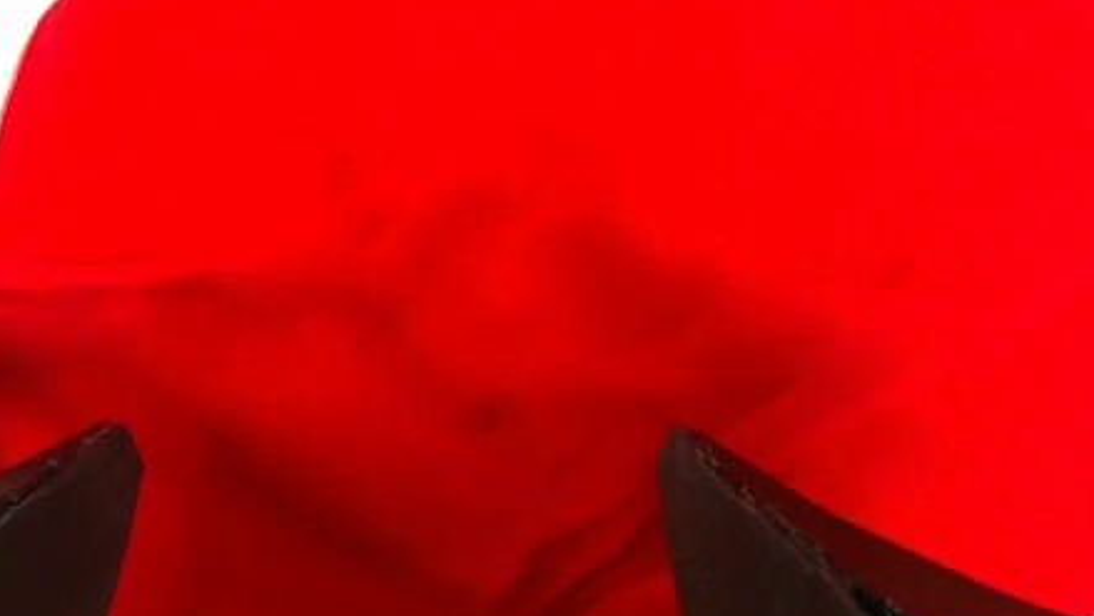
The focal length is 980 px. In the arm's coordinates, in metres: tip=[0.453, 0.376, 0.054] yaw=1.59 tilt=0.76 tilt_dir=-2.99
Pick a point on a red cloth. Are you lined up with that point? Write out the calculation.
Red cloth: at (512, 103)
Spot straight below the gripper: (414, 426)
Error right in the picture ≈ 0.016 m
Error up in the picture ≈ 0.055 m
Picture right, in the arm's axes = (cos(yaw), sin(yaw)) = (cos(1.59), sin(1.59)) = (-0.019, 1.000)
Picture up, in the arm's axes = (-sin(yaw), cos(yaw)) = (-1.000, -0.019)
Move = error right × picture right + error up × picture up = 0.016 × (-0.019, 1.000) + 0.055 × (-1.000, -0.019) = (-0.055, 0.015) m
Target = tip + move = (0.453, 0.376) + (-0.055, 0.015) = (0.398, 0.391) m
Distance to move = √((-0.055)² + 0.015²) = 0.057 m
Lined up (within 0.02 m)? 0.057 ≥ 0.02, so no
